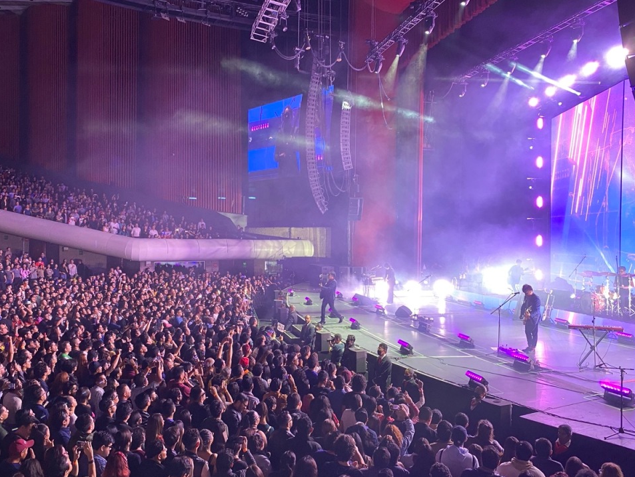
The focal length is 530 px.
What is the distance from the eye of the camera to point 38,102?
849 inches

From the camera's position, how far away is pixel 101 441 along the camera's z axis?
3.70 m

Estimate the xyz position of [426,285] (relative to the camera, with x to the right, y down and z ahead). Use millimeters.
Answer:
(3561, 1555, 17408)

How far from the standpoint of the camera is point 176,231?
62.1ft

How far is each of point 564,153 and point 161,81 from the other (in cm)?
1559

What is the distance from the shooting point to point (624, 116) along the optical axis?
1254 centimetres

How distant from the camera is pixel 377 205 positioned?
18.8 m

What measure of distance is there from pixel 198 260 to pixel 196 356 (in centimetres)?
1272

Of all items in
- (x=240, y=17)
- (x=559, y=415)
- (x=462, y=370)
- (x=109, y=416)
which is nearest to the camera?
(x=109, y=416)

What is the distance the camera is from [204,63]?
2247cm

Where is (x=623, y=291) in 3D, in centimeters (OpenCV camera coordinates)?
(701, 121, 1221)

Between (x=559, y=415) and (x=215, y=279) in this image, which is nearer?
(x=559, y=415)

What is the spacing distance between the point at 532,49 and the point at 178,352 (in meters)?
11.0

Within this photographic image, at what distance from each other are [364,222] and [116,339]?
40.9 feet

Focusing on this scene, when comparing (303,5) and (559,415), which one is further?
(303,5)

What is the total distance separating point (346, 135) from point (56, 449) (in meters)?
14.3

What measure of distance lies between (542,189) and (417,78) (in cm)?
523

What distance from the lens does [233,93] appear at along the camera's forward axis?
908 inches

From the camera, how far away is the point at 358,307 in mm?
14060

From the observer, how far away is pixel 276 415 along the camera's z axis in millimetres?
4685

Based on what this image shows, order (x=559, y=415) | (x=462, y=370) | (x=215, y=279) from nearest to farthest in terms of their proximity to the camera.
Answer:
(x=559, y=415)
(x=462, y=370)
(x=215, y=279)

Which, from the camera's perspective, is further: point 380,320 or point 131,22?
point 131,22

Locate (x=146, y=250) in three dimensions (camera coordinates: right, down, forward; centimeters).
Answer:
(-560, 40, 1733)
